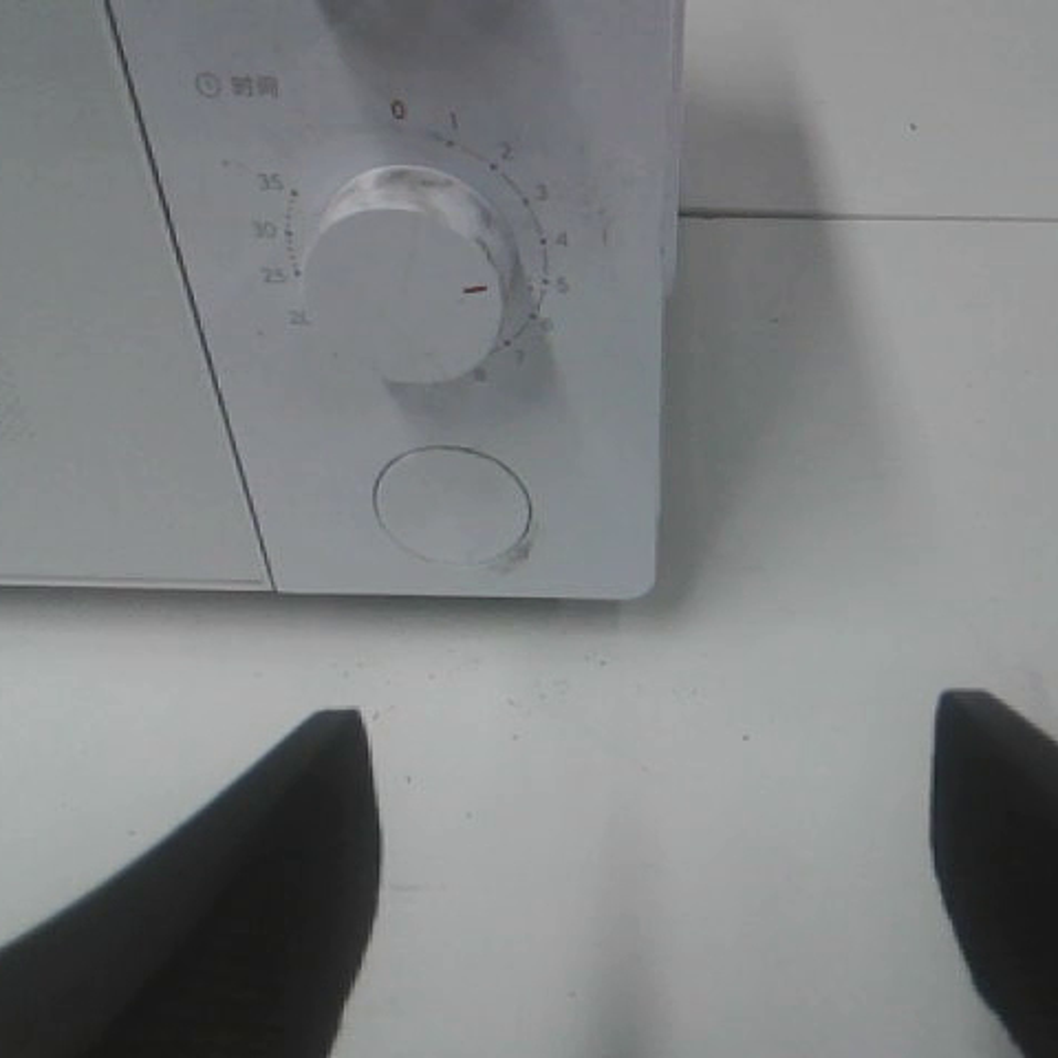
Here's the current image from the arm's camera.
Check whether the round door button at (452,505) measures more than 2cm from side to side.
Yes
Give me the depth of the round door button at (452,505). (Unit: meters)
0.249m
